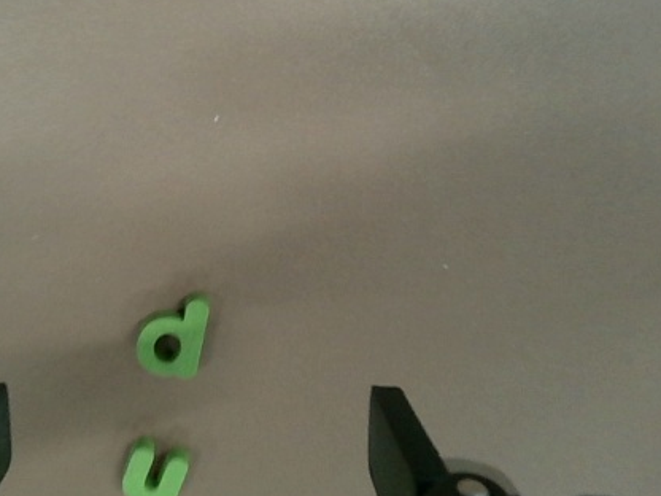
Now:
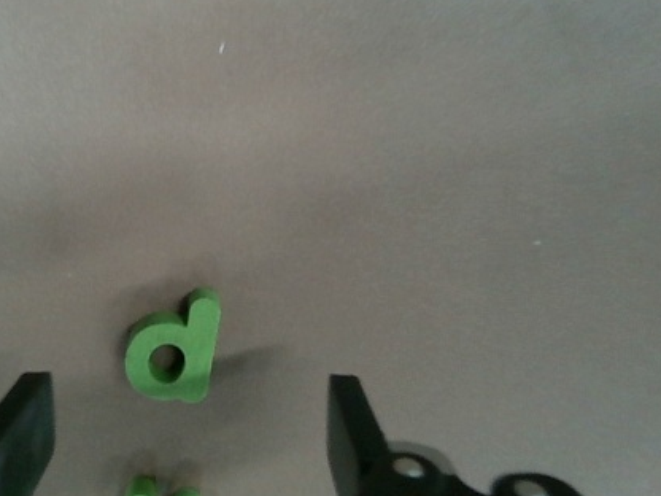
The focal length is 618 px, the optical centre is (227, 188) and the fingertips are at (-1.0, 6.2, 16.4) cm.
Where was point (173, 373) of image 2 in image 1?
[171, 355]
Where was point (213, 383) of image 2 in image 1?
[201, 365]
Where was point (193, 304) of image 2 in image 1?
[188, 304]
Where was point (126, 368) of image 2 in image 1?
[137, 349]
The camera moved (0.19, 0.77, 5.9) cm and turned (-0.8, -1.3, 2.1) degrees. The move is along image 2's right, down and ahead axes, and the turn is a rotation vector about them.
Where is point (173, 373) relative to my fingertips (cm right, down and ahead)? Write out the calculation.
In image 1: (171, 355)
Lens distortion: small
Corrected for the turn = (171, 355) rotated by (0.8, 1.3, -2.1) degrees = (191, 347)
Parallax in y = 347 − 373 = -26 px
Pixels from centre = 347 − 188 = 159 px
Depth = (focal length × move down − pixels from centre × move ahead) ÷ parallax = (618 × 0.77 − 159 × 5.9) ÷ (-26) = (475.86 − 938.1) ÷ (-26) = -462.24 ÷ (-26) = 17.8 cm
Right of the camera = (x − centre x) × depth ÷ focal length = (173 − 227) × 17.8 ÷ 618 = -1.6 cm
Down from the camera = (y − centre y) × depth ÷ focal length = (373 − 188) × 17.8 ÷ 618 = 5.3 cm
From the fingertips = (right, down, depth) − fingertips = (-1.6, 5.3, 17.8) − (-1.0, 6.2, 16.4) = (-0.6, -0.9, 1.4) cm
Is that point where the fingertips would close? maybe
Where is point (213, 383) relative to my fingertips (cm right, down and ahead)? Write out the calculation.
In image 1: (201, 365)
Lens distortion: small
Corrected for the turn = (201, 365) rotated by (0.8, 1.3, -2.1) degrees = (221, 356)
Parallax in y = 356 − 383 = -27 px
Pixels from centre = 356 − 188 = 168 px
Depth = (focal length × move down − pixels from centre × move ahead) ÷ parallax = (618 × 0.77 − 168 × 5.9) ÷ (-27) = (475.86 − 991.2) ÷ (-27) = -515.34 ÷ (-27) = 19.1 cm
Right of the camera = (x − centre x) × depth ÷ focal length = (213 − 227) × 19.1 ÷ 618 = -0.4 cm
Down from the camera = (y − centre y) × depth ÷ focal length = (383 − 188) × 19.1 ÷ 618 = 6.0 cm
From the fingertips = (right, down, depth) − fingertips = (-0.4, 6.0, 19.1) − (-1.0, 6.2, 16.4) = (0.6, -0.2, 2.7) cm
Is that point where the fingertips would close? no
